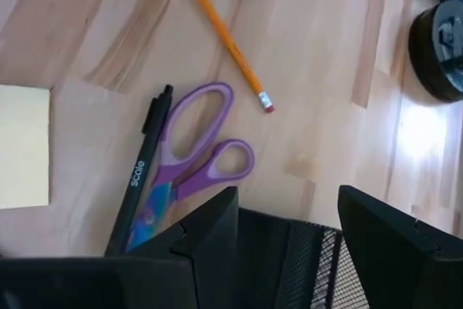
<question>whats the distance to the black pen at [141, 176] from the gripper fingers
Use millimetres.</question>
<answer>134</answer>
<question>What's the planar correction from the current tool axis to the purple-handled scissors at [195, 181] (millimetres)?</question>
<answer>68 to the left, 42 down</answer>
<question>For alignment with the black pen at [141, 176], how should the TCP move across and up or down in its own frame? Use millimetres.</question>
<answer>101 to the left, 28 down</answer>
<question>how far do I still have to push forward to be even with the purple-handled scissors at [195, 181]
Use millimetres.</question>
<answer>103</answer>
